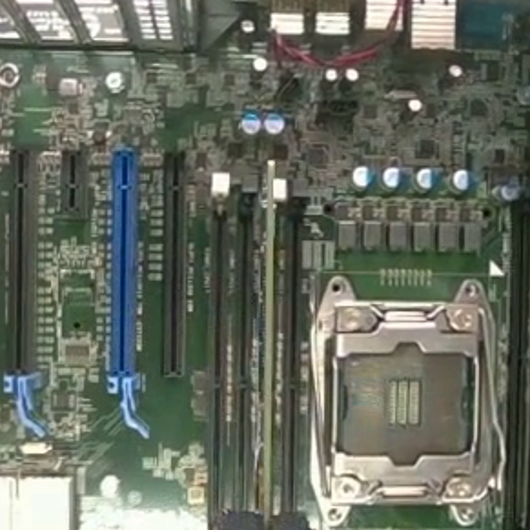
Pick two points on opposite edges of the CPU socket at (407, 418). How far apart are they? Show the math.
True span ~ 8.3 cm
Edges: (407, 303), (407, 503)
Span in pixels = 503 - 303 = 200 px
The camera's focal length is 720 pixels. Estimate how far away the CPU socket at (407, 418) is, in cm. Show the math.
Depth = focal length * true span / span in pixels = 720 * 8.3 / 200 = 29.9 cm
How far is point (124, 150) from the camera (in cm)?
28.8
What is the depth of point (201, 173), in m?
0.294
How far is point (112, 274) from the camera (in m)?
0.291
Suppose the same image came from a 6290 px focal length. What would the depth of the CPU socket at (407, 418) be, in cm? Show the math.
Depth = focal length * true span / span in pixels = 6290 * 8.3 / 200 = 261.0 cm
